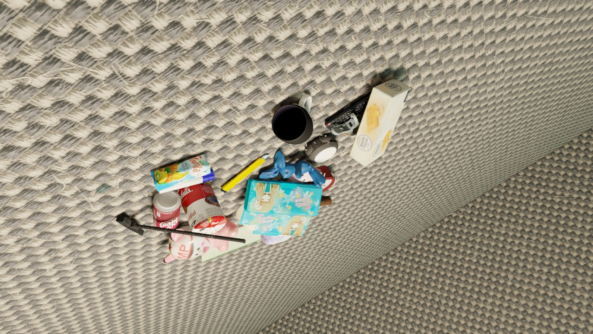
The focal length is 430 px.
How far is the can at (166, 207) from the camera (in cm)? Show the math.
Opposite edges: (171, 191), (171, 229)
Actual size across the view: about 9.3 cm
Size in pixels = 229 - 191 = 38 px
Depth = focal length * actual size / size in pixels = 430 * 9.3 / 38 = 105.2 cm
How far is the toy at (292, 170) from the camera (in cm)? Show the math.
Opposite edges: (260, 173), (325, 181)
Actual size across the view: about 17.5 cm
Size in pixels = sqrt((325 - 260)^2 + (181 - 173)^2) = 65 px
Depth = focal length * actual size / size in pixels = 430 * 17.5 / 65 = 115.8 cm
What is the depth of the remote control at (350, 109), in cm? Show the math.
Opposite edges: (324, 123), (370, 93)
Actual size across the view: about 14.1 cm
Size in pixels = sqrt((370 - 324)^2 + (123 - 93)^2) = 55 px
Depth = focal length * actual size / size in pixels = 430 * 14.1 / 55 = 110.2 cm
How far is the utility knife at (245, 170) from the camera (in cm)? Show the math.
Opposite edges: (222, 190), (268, 154)
Actual size across the view: about 15.4 cm
Size in pixels = sqrt((268 - 222)^2 + (190 - 154)^2) = 58 px
Depth = focal length * actual size / size in pixels = 430 * 15.4 / 58 = 114.2 cm
